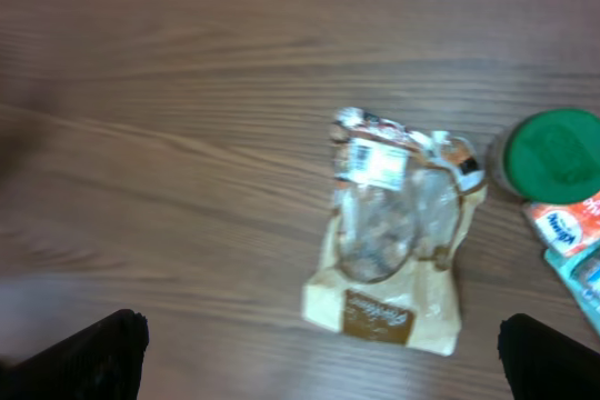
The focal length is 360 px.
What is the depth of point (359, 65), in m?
0.348
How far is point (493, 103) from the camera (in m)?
0.322
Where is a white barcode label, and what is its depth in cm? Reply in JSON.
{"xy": [377, 160], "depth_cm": 31.6}
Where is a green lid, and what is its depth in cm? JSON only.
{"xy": [560, 161], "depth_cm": 23.9}
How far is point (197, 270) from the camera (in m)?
0.417
